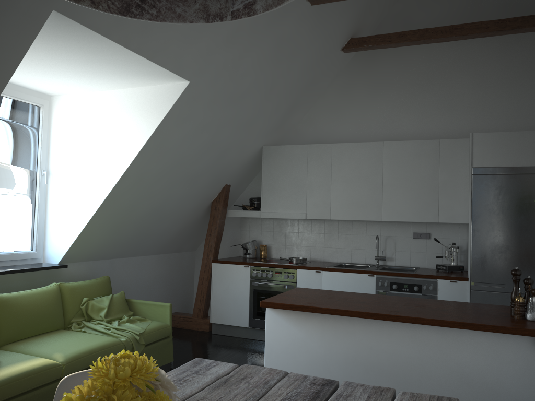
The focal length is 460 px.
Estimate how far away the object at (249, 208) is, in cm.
612.3
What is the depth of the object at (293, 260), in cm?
574.3
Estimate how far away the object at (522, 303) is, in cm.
262.8
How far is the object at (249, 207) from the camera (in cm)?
618.7
